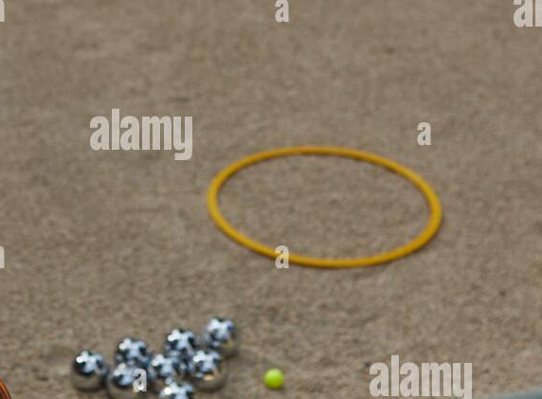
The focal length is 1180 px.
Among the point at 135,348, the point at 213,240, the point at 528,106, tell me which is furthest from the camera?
the point at 528,106

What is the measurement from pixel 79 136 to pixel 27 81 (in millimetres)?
488

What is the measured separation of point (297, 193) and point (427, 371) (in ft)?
3.13

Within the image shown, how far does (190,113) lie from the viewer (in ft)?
14.3

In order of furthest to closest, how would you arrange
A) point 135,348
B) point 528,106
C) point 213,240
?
point 528,106, point 213,240, point 135,348

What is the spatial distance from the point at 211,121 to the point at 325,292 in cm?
107

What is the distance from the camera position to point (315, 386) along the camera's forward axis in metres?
3.10

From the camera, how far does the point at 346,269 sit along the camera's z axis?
3577 millimetres

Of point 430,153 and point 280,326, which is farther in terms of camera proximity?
point 430,153

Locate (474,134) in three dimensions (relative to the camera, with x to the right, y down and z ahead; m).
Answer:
(0.72, -0.23, 4.32)

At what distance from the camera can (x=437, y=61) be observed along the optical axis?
15.8 feet

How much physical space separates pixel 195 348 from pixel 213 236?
0.65m

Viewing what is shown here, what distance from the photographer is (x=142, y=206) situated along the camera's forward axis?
380cm

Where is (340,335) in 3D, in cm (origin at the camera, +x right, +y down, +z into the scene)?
(19, 37, 330)

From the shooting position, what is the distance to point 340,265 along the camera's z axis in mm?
3565

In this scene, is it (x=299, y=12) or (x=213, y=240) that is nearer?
(x=213, y=240)

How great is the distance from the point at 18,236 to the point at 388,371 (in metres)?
1.22

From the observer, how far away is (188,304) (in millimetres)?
3371

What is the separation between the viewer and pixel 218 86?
455cm

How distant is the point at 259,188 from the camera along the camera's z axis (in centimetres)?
395

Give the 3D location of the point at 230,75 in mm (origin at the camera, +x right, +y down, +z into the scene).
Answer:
(-158, -486, 4632)

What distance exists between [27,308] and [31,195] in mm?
611

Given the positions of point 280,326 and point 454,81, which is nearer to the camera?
point 280,326
